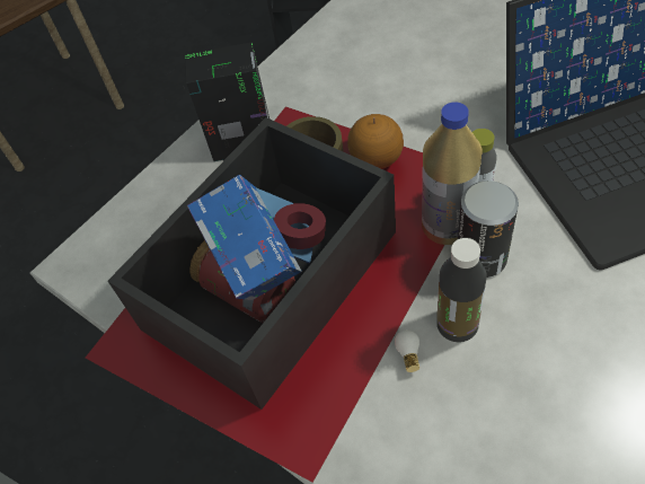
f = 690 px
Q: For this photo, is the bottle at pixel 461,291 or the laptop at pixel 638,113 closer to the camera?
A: The bottle is closer to the camera.
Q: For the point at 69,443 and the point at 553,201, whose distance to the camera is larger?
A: It's the point at 69,443.
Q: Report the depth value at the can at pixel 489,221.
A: It's roughly 0.79 m from the lens.
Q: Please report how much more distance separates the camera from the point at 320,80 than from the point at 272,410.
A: Around 0.32 m deeper.
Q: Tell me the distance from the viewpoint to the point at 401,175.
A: About 1.00 m from the camera.
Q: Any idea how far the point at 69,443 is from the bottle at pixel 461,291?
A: approx 1.28 m
